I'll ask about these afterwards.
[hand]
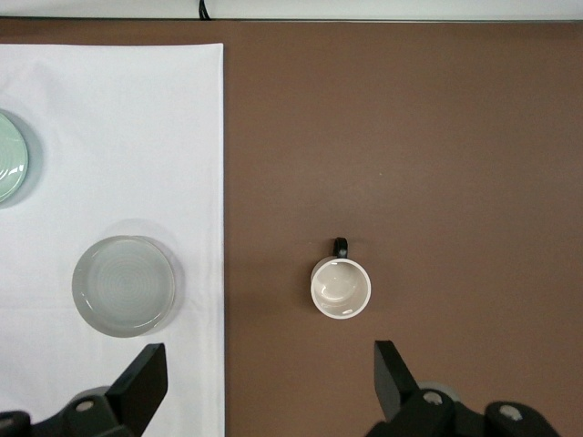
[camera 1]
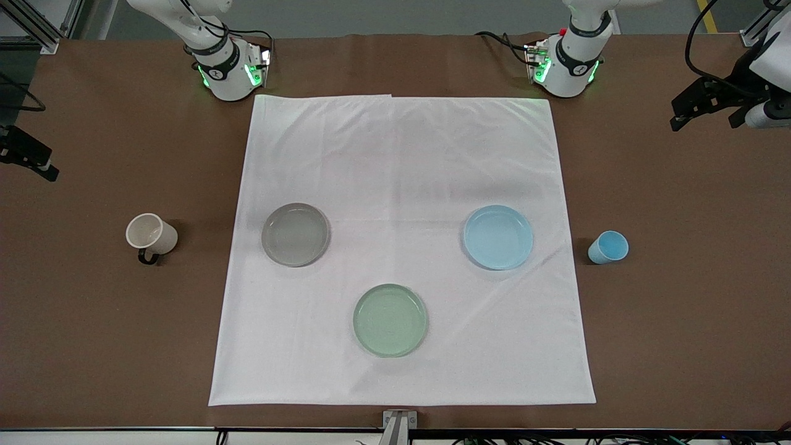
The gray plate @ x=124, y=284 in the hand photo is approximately 7.2 in in width.
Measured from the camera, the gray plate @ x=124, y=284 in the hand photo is 25.0 in away.
